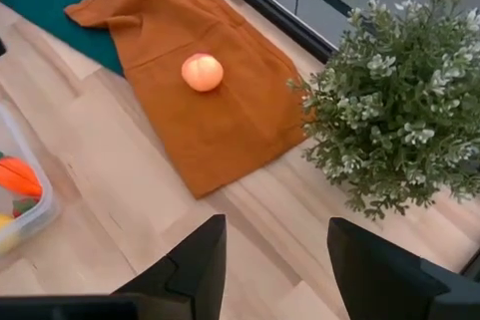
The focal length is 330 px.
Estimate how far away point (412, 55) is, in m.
0.244
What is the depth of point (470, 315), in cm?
5.1
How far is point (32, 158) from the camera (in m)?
0.357
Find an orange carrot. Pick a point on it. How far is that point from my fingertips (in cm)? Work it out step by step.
Where the fingertips would meet: at (273, 230), depth ≈ 10.9 cm
Orange carrot: at (10, 172), depth ≈ 38.5 cm
Ahead = object depth - fingertip depth = 38.5 - 10.9 = 27.6 cm
Right of the fingertips ≈ -28.8 cm
Down from the fingertips ≈ -2.1 cm
Distance = √(ahead² + right² + down²) = √(27.6² + (-28.8)² + (-2.1)²) = 39.9 cm
